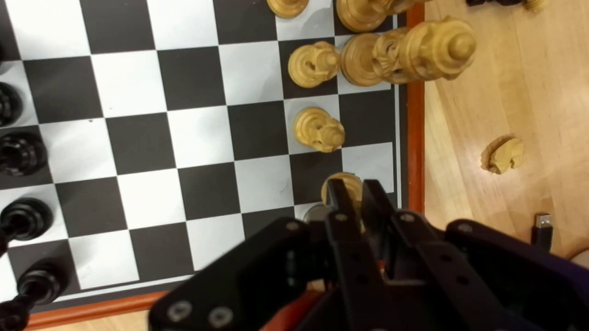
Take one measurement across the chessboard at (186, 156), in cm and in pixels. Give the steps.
Actual size ≈ 25.4 cm
Edge pixels: (48, 156), (407, 156)
Apparent size = 407 − 48 = 359 px
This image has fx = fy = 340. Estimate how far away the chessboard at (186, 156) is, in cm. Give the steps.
Depth = focal length × actual size ÷ apparent size = 340 × 25.4 ÷ 359 = 24.1 cm
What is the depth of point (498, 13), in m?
0.271
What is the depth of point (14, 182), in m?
0.224
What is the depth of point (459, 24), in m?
0.143
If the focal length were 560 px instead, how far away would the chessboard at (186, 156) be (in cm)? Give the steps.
Depth = focal length × actual size ÷ apparent size = 560 × 25.4 ÷ 359 = 39.6 cm
